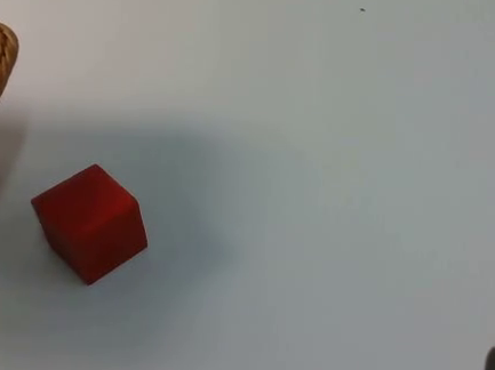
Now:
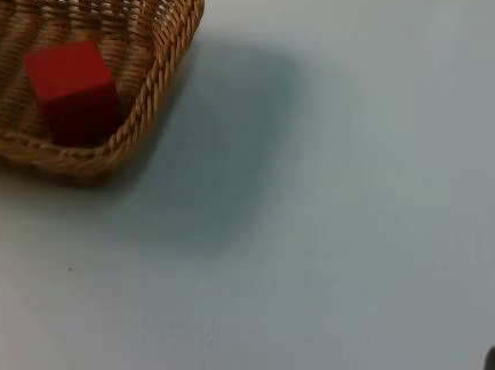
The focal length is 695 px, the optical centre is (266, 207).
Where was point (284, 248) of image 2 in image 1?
[175, 314]
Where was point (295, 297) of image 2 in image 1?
[191, 362]
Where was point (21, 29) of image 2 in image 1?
out of view
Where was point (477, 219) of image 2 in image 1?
[361, 257]
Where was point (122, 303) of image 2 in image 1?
out of view
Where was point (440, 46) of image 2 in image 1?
[307, 96]
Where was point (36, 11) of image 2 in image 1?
out of view
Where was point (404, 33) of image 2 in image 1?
[272, 88]
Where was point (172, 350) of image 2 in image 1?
out of view
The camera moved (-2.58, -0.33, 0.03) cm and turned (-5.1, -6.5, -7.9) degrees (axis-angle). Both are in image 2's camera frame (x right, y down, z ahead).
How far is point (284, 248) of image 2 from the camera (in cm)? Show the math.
Match in image 1: (175, 314)
Lens distortion: small
Corrected for the turn = (175, 314) rotated by (5.1, 6.5, 7.9) degrees = (245, 243)
Disparity in x = 245 - 284 = -39 px
Pixels from centre = 245 - 266 = -21 px
Depth = (focal length * move right - pixels from centre * move ahead) / disparity = (695 * (-2.58) - (-21) * 0.03) / (-39) = (-1793.1 - (-0.63)) / (-39) = -1792.47 / (-39) = 46.0 cm
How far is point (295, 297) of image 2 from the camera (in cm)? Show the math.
Match in image 1: (191, 362)
Lens distortion: small
Corrected for the turn = (191, 362) rotated by (5.1, 6.5, 7.9) degrees = (255, 291)
Disparity in x = 255 - 295 = -40 px
Pixels from centre = 255 - 266 = -11 px
Depth = (focal length * move right - pixels from centre * move ahead) / disparity = (695 * (-2.58) - (-11) * 0.03) / (-40) = (-1793.1 - (-0.33)) / (-40) = -1792.77 / (-40) = 44.8 cm
